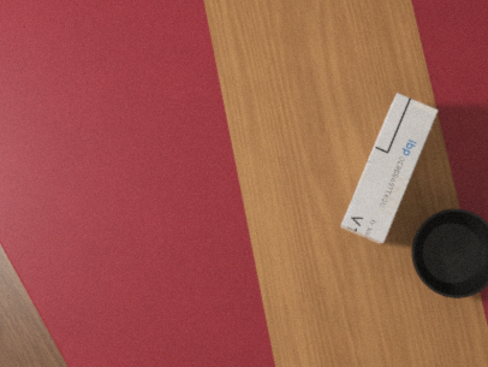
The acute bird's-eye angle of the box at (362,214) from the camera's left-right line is 66 degrees.
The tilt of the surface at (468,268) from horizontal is 1 degree.
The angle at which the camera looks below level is 84 degrees.
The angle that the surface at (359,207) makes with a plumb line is 90 degrees.
